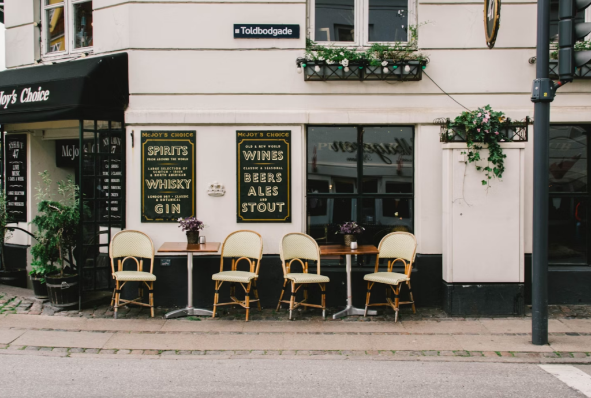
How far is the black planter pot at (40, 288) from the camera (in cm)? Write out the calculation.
Endpoints: (36, 276), (42, 299)
Actual size ~ 35.5 cm
Size in the image = sqrt((42 - 36)**2 + (299 - 276)**2) = 24 px
Focal length ~ 510 px
Depth = focal length * actual size / size in the image = 510 * 35.5 / 24 = 754.4 cm
